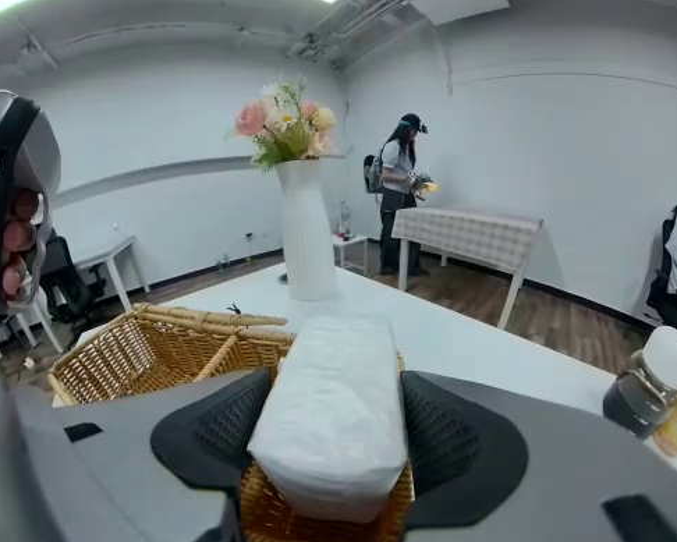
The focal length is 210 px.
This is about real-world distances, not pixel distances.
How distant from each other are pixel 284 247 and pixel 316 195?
0.104 meters

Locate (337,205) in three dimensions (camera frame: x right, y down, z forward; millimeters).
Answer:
(-9, -1126, 3512)

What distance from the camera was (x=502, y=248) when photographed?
1076 millimetres

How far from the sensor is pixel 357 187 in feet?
10.741

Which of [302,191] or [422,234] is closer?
[302,191]

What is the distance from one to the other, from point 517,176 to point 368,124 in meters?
2.119

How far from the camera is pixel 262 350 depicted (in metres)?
0.162

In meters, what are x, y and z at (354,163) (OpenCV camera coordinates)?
(0.265, -1.730, 3.164)

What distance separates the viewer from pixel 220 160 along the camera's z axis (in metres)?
2.224

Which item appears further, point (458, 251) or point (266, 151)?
point (458, 251)

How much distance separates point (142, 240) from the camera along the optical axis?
1.923 meters

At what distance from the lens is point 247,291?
0.418m

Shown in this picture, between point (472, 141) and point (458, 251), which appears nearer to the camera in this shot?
point (458, 251)

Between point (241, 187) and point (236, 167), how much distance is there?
0.864ft

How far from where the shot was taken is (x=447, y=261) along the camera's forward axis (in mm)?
2367

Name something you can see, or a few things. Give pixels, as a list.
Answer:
- open woven wicker box [135, 347]
- soft white tissue pack [328, 368]

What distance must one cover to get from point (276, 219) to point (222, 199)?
816 millimetres

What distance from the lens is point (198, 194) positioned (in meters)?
2.196
